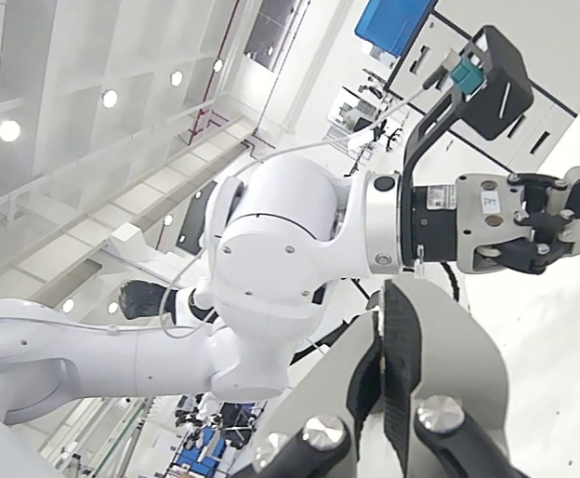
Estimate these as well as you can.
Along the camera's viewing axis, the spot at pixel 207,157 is 644 cm out.
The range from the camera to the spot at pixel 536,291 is 41 cm.
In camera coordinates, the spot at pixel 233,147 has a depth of 645 cm.
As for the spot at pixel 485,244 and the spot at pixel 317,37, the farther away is the spot at pixel 317,37.
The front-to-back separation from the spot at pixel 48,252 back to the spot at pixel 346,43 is 93 cm.
